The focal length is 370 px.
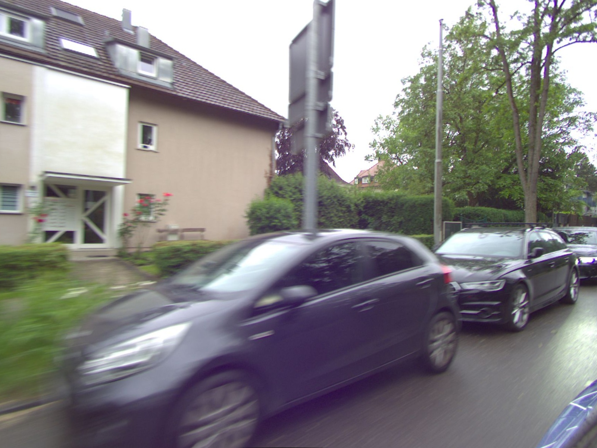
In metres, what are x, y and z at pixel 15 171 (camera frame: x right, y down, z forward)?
(-8.61, -1.53, 10.90)

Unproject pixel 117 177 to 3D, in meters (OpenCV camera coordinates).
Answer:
(-5.52, -1.36, 11.06)

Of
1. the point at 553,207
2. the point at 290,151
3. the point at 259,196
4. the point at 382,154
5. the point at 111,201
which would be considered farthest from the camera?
the point at 290,151

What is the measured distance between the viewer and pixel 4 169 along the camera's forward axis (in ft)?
35.2

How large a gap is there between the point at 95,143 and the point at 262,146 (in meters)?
7.40

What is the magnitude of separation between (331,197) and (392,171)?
74.0 ft

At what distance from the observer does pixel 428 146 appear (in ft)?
81.1

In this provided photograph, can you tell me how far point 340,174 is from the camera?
65.7m

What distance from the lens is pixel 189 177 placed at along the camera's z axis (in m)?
15.2

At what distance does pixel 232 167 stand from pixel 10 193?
8.14 metres

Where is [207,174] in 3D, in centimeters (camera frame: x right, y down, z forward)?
(-390, -205, 1572)

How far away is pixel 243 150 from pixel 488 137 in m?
18.6

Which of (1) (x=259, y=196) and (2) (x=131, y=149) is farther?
(1) (x=259, y=196)

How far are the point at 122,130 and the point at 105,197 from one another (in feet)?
7.76

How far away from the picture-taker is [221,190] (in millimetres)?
16157

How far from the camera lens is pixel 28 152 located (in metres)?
11.1

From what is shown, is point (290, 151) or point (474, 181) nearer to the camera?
point (474, 181)

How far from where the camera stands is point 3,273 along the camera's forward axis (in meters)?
6.69

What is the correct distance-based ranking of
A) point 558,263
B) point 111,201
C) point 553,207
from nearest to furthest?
1. point 558,263
2. point 111,201
3. point 553,207

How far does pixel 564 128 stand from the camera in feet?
81.4

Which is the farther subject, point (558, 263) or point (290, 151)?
point (290, 151)

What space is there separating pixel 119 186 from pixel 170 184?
2.14m

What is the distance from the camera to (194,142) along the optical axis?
50.2 ft
